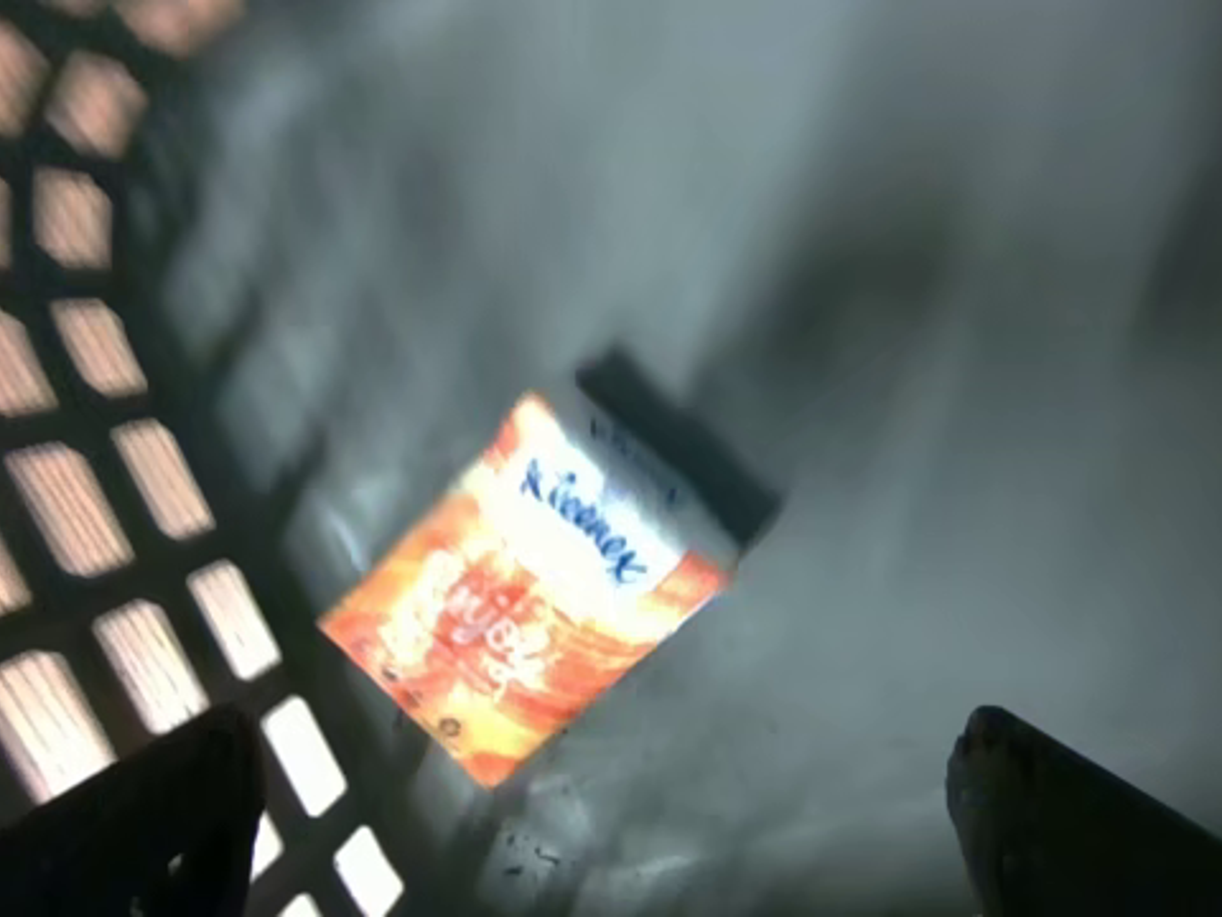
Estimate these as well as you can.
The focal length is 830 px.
Estimate the tissue pack's real width, not how big it looks in the image.
[A] 2 cm
[B] 5 cm
B
How long is the tissue pack, measured along its longest visible side?
[A] 4 cm
[B] 14 cm
[C] 2 cm
[D] 8 cm
D
Along the viewing direction, how far away is the tissue pack?
[A] 5 cm
[B] 17 cm
[C] 31 cm
[D] 9 cm
B
